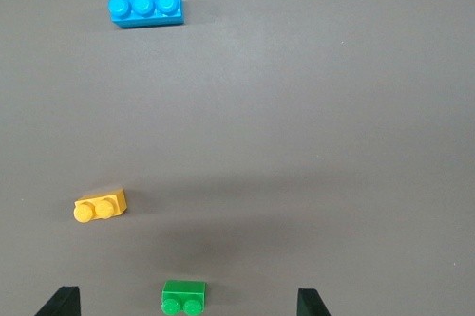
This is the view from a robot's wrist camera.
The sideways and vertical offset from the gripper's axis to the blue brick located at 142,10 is 8.5 centimeters left and 22.7 centimeters up.
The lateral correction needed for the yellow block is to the left.
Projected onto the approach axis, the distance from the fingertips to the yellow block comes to 35.0 centimeters.
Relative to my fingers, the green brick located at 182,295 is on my left.
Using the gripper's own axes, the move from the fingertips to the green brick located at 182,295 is 3.6 centimeters left, 17.4 centimeters down and 36.4 centimeters forward.
